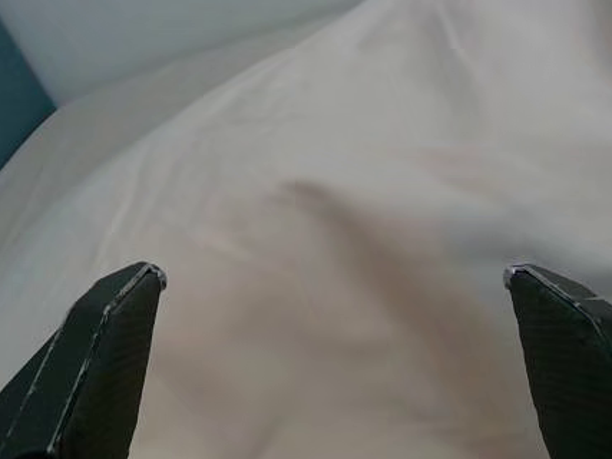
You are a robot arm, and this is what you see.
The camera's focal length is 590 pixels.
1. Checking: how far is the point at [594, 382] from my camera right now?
8.1 centimetres
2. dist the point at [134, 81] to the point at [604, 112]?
90.5 centimetres
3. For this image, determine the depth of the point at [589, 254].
15.4 centimetres
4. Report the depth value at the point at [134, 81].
96.0 centimetres
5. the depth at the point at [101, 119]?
89.6 centimetres
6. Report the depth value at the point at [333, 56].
27.2 centimetres
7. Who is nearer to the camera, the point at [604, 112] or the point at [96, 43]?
The point at [604, 112]
